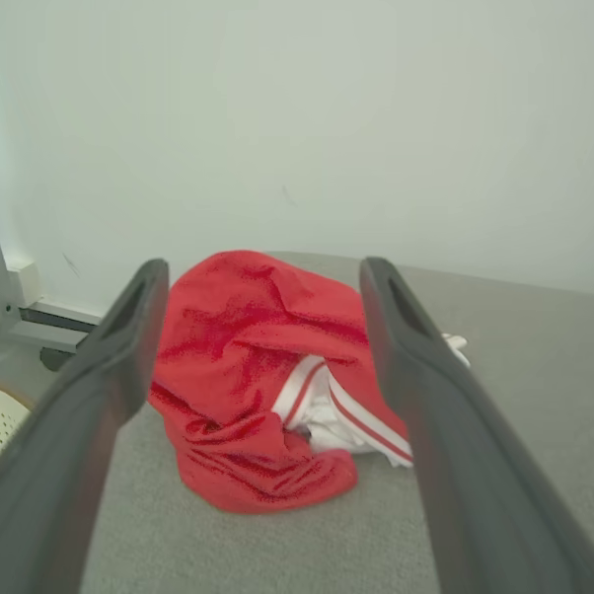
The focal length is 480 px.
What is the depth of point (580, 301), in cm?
44.9
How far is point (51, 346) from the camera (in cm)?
95.5
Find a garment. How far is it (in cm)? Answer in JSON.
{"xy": [248, 346], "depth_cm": 31.1}
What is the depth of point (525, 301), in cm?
45.0
